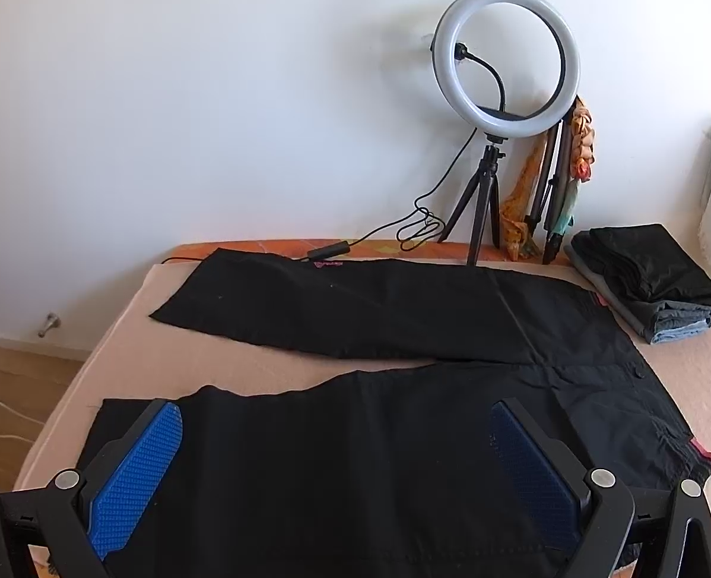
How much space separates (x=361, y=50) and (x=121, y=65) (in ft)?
1.376

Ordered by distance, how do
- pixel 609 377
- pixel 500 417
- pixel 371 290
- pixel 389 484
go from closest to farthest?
pixel 500 417 → pixel 389 484 → pixel 609 377 → pixel 371 290

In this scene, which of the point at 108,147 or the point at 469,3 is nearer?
the point at 469,3

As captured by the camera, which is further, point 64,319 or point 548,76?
point 64,319

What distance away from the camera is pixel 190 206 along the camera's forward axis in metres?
0.613

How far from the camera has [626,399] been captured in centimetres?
31.8

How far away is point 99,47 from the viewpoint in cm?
43.1

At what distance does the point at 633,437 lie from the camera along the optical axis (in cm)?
27.7

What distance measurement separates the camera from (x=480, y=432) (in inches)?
11.50

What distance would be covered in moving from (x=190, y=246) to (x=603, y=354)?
689 mm

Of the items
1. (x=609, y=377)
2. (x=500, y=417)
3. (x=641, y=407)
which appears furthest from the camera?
(x=609, y=377)

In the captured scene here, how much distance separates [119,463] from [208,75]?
607 millimetres

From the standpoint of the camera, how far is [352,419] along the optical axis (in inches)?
11.89

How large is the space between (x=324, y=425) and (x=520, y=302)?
32.4cm

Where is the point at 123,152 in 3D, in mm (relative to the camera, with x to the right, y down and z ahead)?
(-426, -257, 545)

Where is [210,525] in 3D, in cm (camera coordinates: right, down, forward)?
(-10.2, 17.0, 20.9)

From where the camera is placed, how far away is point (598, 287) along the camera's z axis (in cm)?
52.9

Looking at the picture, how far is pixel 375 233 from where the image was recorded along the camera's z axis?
658 millimetres

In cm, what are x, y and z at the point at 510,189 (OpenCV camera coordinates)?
(28.4, -18.1, 61.3)

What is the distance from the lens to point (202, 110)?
525 mm

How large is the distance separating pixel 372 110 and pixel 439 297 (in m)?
0.317

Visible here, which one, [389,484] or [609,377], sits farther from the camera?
[609,377]

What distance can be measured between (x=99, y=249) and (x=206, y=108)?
39.1 cm
